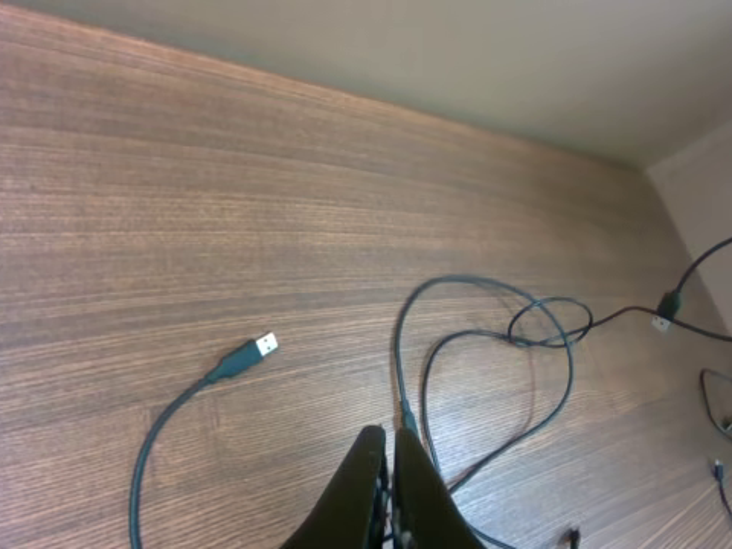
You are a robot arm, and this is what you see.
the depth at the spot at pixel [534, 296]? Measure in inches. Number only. 21.5
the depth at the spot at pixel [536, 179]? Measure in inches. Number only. 26.3
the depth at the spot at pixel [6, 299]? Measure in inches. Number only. 10.7
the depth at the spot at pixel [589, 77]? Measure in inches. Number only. 24.3
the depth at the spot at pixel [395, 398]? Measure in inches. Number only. 15.1
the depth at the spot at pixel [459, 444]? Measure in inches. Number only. 15.7
